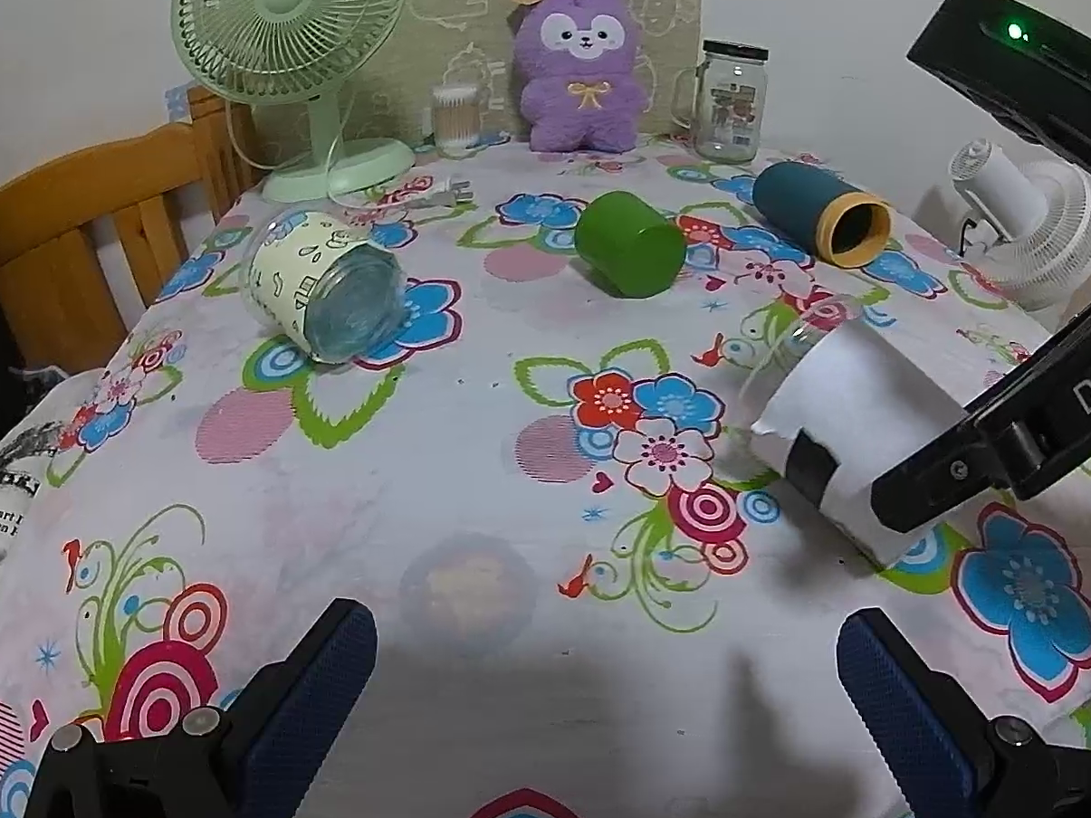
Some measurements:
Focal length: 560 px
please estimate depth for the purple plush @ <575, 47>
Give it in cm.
48.2 centimetres.
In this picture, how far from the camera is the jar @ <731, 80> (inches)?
19.3 inches.
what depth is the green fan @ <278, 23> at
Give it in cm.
29.6 centimetres.
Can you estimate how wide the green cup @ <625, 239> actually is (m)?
0.067 metres.
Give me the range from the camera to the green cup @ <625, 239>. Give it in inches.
11.3 inches.
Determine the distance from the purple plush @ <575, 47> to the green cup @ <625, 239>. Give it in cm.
36.9 centimetres.
